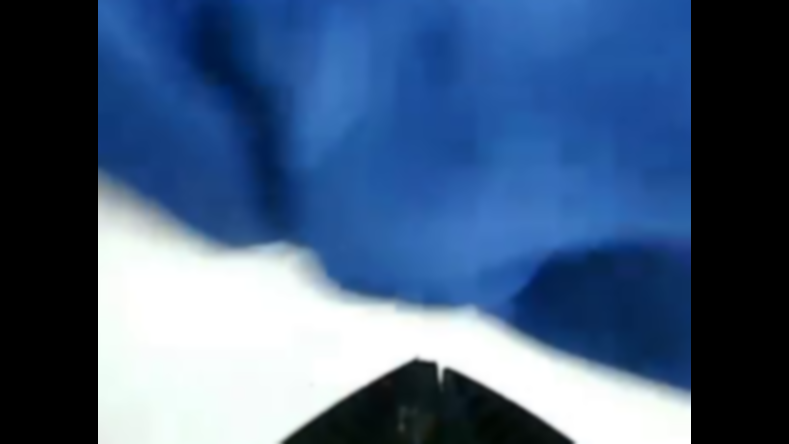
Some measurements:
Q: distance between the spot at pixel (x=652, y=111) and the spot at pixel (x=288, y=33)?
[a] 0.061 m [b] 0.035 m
[a]
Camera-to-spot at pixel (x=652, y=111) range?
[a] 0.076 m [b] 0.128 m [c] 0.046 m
[b]
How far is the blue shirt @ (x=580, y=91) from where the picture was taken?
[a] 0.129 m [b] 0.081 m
[a]
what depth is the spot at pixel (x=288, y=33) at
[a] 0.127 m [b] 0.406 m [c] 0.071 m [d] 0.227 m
[a]
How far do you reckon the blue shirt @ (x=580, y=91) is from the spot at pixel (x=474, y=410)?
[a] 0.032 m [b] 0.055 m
[b]
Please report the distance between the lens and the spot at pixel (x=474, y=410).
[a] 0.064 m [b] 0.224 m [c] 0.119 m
[c]
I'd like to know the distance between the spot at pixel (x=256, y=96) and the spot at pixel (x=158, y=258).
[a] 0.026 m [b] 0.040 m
[b]
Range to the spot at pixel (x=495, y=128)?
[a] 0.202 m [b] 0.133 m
[b]
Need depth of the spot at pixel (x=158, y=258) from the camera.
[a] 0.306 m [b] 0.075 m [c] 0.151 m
[c]
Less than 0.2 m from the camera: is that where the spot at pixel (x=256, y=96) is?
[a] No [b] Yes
[b]
